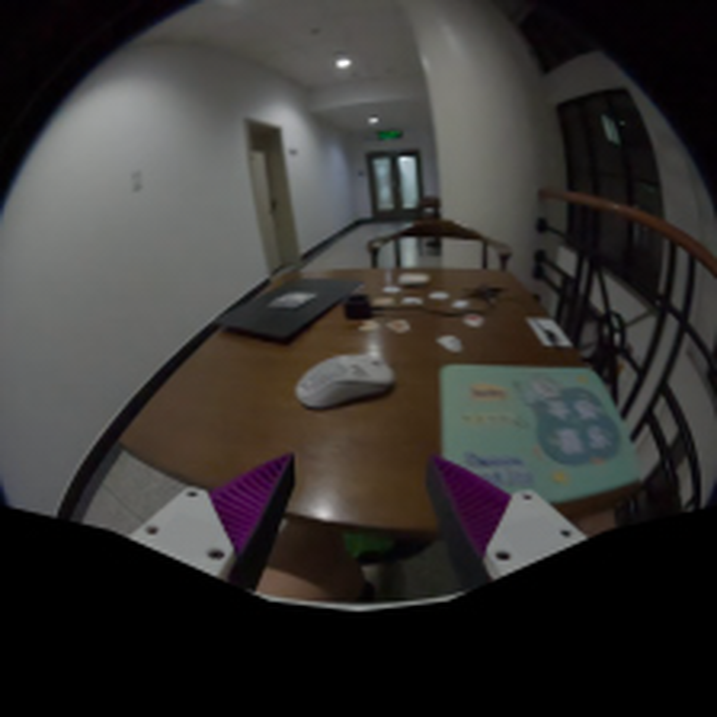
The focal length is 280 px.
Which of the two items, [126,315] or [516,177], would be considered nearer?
[516,177]

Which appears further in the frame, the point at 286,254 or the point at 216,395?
the point at 286,254

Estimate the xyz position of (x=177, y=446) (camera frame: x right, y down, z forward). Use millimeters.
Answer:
(-234, 115, 292)

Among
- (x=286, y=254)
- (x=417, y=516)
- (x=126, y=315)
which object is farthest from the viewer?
(x=286, y=254)

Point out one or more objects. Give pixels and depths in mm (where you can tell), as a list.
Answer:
- pale teal mouse mat [536,424]: 268 mm
- light grey mouse [340,382]: 337 mm
- chair [440,228]
- brown wooden table [257,401]: 357 mm

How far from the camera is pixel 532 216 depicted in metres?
1.033

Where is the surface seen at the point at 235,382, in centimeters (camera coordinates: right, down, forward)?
(-18.8, 3.8, 39.7)

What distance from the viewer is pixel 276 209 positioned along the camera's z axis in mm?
3634

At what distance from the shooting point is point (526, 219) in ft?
3.443

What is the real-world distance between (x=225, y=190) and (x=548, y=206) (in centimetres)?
264.9

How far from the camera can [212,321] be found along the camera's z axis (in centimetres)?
223.2

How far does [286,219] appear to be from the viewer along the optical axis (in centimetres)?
369.6

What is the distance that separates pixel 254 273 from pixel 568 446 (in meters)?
3.094

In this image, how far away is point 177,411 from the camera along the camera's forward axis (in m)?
0.351

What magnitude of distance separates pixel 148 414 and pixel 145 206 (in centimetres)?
186.3

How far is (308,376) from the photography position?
0.363 metres

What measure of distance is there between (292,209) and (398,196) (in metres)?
3.934

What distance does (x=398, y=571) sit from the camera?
0.615 metres
